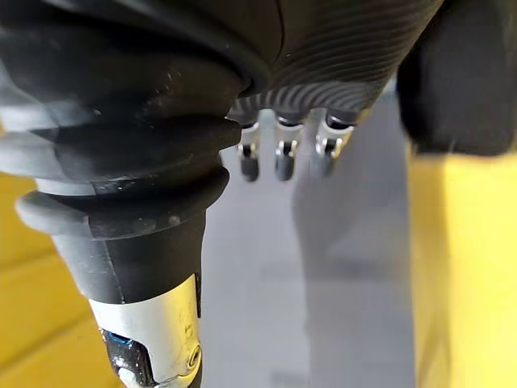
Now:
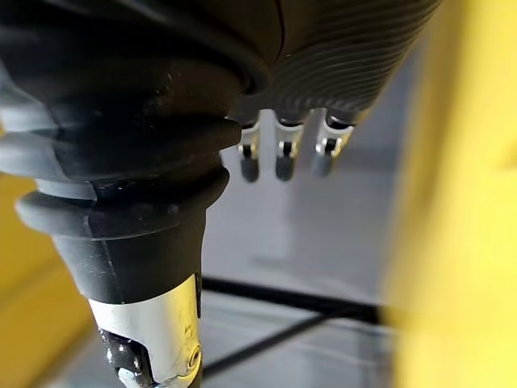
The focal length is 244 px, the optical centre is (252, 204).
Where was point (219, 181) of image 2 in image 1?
on the gripper
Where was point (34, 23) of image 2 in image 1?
on the gripper
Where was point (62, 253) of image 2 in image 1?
on the gripper
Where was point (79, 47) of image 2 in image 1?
on the gripper
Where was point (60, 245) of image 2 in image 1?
on the gripper
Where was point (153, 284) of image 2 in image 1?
on the gripper
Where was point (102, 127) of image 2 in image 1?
on the gripper
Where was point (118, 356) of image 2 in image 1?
on the gripper
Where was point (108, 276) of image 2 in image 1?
on the gripper
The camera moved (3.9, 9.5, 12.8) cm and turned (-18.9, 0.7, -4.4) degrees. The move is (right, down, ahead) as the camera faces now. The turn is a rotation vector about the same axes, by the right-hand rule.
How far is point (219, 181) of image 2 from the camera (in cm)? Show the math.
Same point in image 1: it moves with the camera, so can't triangulate
Depth by eye: about 7.5 cm
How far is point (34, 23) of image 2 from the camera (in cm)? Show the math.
Same point in image 1: it moves with the camera, so can't triangulate
Depth by eye: about 3.6 cm
